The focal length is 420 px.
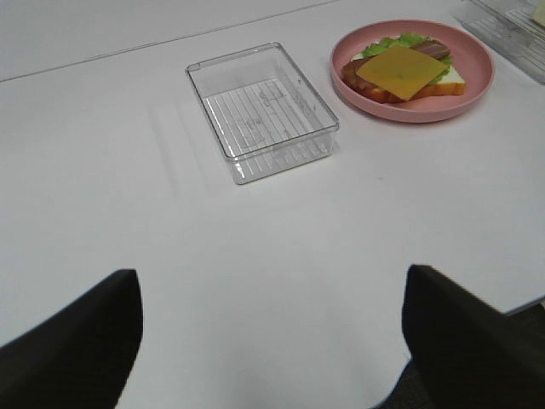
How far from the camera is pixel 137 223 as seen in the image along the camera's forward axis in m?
0.45

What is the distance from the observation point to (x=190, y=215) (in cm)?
45.2

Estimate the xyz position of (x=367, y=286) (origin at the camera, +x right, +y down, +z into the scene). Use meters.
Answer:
(0.088, 0.092, 0.386)

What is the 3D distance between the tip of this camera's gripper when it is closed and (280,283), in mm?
279

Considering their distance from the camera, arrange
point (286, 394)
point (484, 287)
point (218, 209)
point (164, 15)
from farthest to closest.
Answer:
point (164, 15) → point (218, 209) → point (484, 287) → point (286, 394)

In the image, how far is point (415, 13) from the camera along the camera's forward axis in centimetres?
70.0

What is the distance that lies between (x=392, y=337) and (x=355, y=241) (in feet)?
0.32

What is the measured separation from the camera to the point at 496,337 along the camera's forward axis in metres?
0.08

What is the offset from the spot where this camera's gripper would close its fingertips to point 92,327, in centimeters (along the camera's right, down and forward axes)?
(-3.8, -0.2, -3.0)

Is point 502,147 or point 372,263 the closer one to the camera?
point 372,263

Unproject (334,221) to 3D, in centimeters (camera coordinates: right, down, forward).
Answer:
(6.6, 3.7, 43.6)

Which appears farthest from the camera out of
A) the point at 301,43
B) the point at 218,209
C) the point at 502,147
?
the point at 301,43

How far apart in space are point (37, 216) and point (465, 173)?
0.47 m

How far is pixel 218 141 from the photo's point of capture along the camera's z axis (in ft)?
1.51

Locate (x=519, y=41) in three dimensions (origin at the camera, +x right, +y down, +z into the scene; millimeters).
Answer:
(334, -195, 572)

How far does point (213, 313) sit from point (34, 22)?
0.66 metres

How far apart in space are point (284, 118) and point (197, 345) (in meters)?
0.30

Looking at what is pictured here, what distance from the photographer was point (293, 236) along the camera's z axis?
42.6 centimetres

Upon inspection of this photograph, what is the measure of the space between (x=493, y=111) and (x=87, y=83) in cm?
56.0

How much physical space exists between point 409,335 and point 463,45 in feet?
1.88

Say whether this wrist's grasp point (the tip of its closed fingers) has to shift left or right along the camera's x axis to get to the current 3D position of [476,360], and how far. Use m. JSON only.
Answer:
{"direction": "right", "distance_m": 0.041}

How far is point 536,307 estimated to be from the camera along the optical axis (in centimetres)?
39.0

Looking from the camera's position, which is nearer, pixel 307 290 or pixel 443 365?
pixel 443 365

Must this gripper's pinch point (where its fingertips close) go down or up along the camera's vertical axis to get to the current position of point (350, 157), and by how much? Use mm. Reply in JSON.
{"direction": "up", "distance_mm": 66}

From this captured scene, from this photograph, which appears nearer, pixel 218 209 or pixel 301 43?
pixel 218 209

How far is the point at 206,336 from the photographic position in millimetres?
364

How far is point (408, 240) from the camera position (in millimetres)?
416
